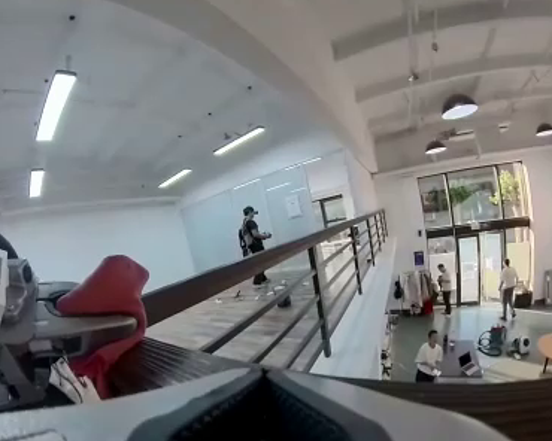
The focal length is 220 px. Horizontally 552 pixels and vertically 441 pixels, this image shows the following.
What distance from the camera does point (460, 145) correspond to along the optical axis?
5.322 m

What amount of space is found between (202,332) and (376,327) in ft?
6.708

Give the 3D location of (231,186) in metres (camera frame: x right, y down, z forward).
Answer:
(-1.101, -0.863, 5.667)

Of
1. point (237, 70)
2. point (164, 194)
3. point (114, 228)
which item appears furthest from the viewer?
point (164, 194)

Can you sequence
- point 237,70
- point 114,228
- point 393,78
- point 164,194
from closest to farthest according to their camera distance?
point 237,70
point 393,78
point 114,228
point 164,194

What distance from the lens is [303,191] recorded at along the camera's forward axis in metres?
4.778

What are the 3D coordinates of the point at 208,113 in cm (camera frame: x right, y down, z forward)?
(-130.6, -213.6, 425.3)

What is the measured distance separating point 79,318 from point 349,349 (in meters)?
1.697

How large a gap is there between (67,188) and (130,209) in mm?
1681

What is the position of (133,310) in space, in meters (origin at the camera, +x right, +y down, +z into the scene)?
(-0.140, 0.084, 0.184)

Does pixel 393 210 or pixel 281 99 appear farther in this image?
pixel 393 210

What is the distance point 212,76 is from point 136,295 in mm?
3969

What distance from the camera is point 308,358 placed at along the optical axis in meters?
1.258

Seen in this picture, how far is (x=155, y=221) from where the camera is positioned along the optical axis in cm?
598.0

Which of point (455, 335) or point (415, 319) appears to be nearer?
point (455, 335)

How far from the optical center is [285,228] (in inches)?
196.19

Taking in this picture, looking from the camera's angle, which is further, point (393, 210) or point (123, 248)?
point (393, 210)

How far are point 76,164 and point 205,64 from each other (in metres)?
3.758

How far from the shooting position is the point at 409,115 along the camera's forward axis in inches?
193.63

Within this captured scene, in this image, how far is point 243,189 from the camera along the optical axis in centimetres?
548.1

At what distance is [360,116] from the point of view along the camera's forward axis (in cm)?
472.0

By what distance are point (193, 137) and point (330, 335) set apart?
5.018 metres

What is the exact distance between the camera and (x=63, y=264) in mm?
3971
